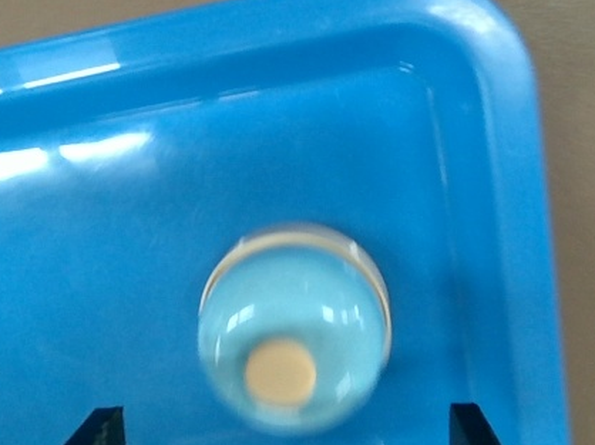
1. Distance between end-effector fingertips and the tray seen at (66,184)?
roughly 0.110 m
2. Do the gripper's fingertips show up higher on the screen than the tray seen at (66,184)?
no
